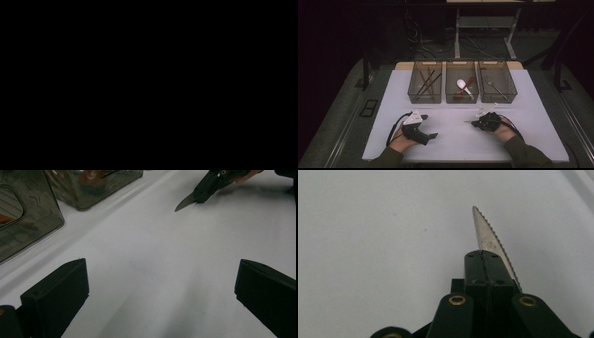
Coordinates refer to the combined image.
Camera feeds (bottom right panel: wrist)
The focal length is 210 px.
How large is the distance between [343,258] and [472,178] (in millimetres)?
94

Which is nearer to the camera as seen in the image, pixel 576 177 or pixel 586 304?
pixel 586 304

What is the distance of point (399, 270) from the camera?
0.383 feet

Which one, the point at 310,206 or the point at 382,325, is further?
the point at 310,206

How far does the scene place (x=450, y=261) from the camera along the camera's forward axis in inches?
4.60

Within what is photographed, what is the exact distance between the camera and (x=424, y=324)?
106mm

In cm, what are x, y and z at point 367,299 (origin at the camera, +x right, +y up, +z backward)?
(-4.1, -2.4, -11.2)

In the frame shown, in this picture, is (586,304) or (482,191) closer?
(586,304)

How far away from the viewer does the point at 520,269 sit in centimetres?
11.3

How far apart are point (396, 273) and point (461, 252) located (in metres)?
0.038

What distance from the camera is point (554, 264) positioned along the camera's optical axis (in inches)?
4.43

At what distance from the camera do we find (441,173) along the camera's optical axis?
139 mm

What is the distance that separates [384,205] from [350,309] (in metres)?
0.064

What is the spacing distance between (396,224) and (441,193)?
3.5 centimetres

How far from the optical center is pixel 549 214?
12.3 cm

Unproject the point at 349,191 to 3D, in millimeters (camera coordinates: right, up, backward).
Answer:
(-62, 41, -138)

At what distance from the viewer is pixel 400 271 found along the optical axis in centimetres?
11.6
